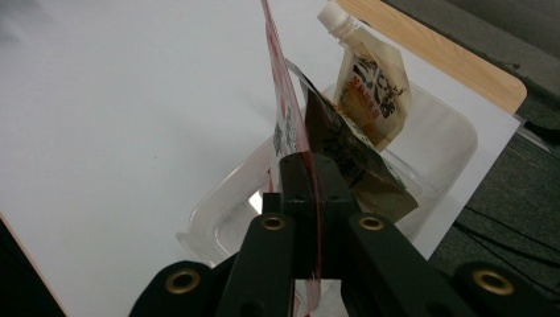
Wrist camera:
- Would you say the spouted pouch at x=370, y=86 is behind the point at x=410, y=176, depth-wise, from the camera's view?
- no
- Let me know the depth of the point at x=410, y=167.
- roughly 0.322 m
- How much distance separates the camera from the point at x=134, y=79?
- roughly 0.370 m
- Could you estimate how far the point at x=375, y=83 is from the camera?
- roughly 0.232 m
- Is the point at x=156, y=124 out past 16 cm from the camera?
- yes
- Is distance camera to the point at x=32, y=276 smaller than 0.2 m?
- no
